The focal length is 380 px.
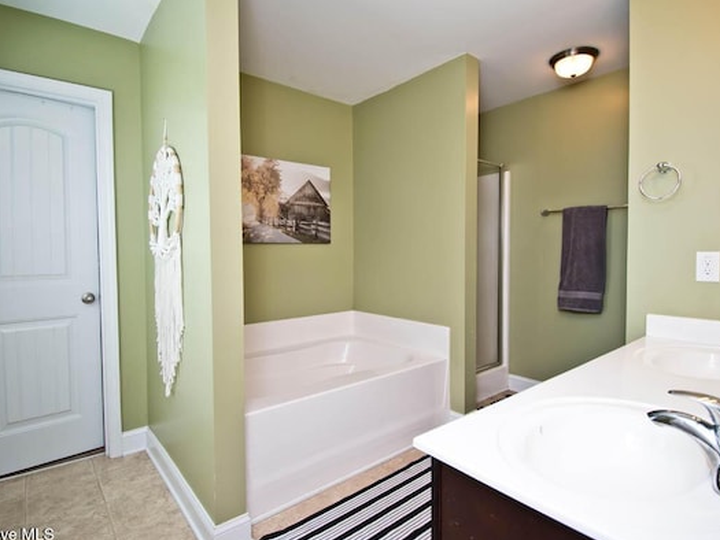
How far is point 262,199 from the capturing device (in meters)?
2.78

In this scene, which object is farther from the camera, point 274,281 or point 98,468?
point 274,281

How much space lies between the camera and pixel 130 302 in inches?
92.8

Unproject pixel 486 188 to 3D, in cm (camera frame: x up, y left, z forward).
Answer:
(70, -109, 323)

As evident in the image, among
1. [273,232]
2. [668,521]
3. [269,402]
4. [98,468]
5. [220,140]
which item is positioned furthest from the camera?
[273,232]

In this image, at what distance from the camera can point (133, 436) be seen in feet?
7.73

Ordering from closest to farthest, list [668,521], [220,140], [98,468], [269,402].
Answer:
[668,521]
[220,140]
[269,402]
[98,468]

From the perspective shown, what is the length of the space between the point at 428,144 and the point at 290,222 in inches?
46.6

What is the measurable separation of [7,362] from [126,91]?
5.52 ft

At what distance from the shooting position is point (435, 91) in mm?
2574

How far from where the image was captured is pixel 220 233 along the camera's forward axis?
1.50m

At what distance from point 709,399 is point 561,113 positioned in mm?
2785

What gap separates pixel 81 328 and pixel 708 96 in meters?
3.32

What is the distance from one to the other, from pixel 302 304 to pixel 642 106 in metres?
2.43

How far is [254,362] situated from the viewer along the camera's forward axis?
262cm

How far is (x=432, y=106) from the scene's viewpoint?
2.59m

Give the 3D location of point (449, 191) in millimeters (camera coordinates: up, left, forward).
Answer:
(529, -599, 2520)

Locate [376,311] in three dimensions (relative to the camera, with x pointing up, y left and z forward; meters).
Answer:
(-0.34, -0.14, 3.13)

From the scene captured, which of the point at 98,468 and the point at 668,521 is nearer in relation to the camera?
the point at 668,521

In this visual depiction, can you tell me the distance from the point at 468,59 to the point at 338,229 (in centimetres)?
157

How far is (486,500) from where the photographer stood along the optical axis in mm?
688

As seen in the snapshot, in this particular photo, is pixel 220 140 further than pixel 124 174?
No

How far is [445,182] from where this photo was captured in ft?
8.35
